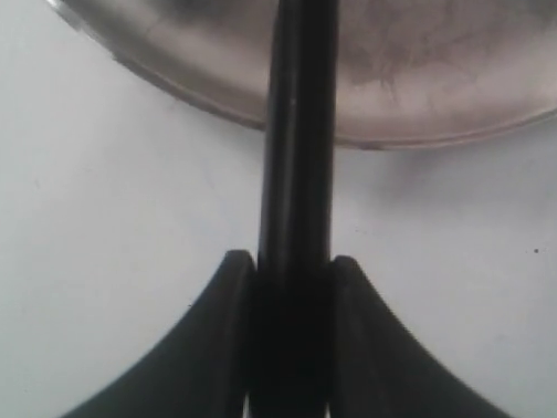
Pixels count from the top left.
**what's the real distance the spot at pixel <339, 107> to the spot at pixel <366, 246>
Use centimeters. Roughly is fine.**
4

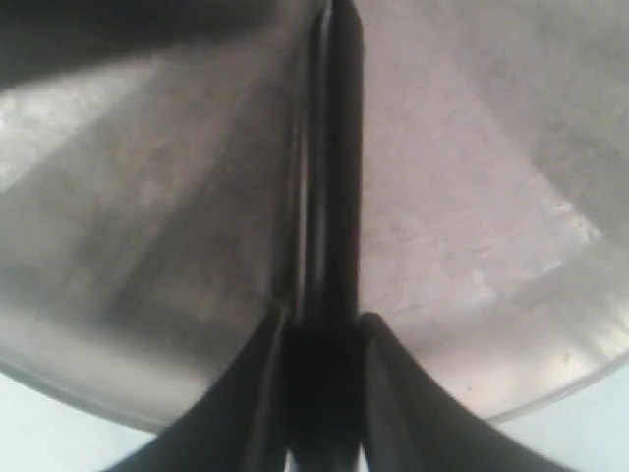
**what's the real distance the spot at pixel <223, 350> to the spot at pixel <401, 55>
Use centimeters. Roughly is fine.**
8

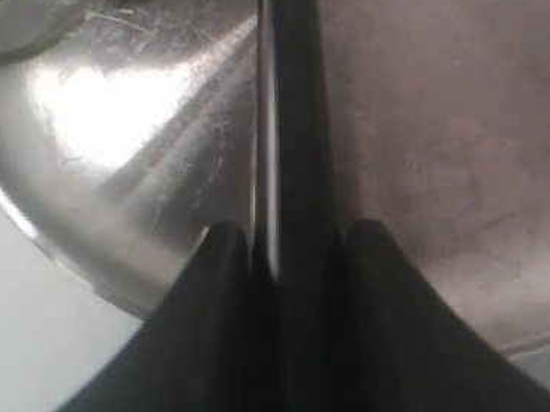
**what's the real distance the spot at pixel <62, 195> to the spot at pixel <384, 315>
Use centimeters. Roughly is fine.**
13

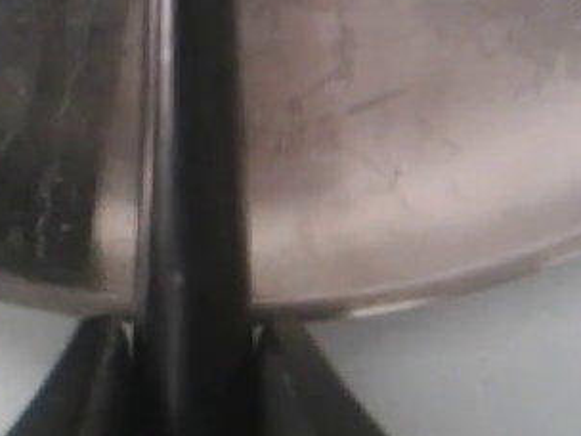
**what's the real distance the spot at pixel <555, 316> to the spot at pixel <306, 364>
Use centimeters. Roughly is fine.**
5

